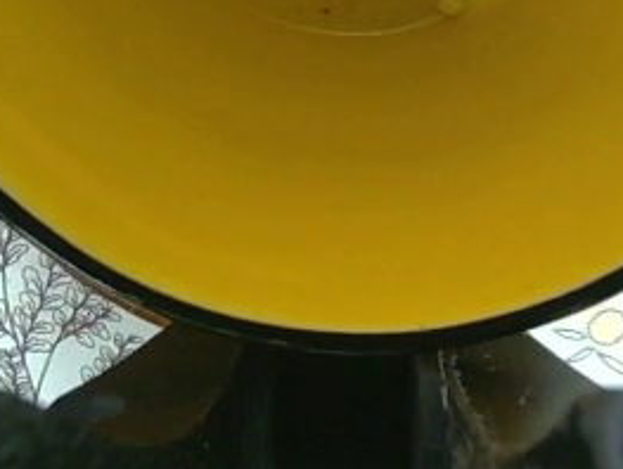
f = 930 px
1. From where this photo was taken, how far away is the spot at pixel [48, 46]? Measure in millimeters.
approx. 95 millimetres
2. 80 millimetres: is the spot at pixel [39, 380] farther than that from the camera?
yep
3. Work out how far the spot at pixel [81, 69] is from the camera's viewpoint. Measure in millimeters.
approx. 97 millimetres
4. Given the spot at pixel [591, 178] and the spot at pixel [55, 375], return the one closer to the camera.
the spot at pixel [591, 178]
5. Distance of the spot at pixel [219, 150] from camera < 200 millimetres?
yep
